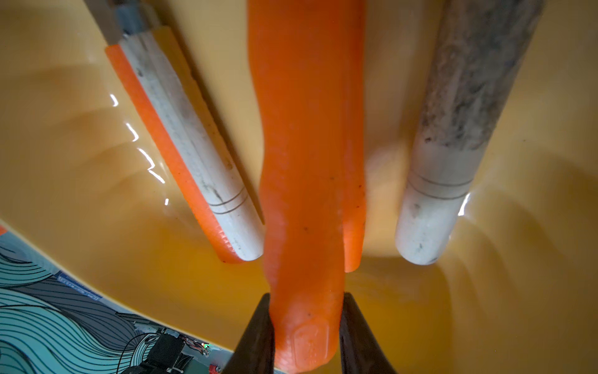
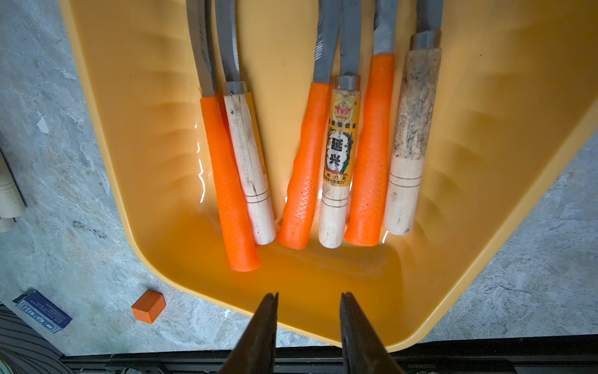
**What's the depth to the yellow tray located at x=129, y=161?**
152 mm

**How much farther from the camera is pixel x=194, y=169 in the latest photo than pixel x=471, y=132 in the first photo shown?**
139 mm

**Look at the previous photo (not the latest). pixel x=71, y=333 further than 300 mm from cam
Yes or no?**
yes

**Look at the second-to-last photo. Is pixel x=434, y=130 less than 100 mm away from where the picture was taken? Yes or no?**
yes

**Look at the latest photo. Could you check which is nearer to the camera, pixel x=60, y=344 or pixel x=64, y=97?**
pixel x=64, y=97

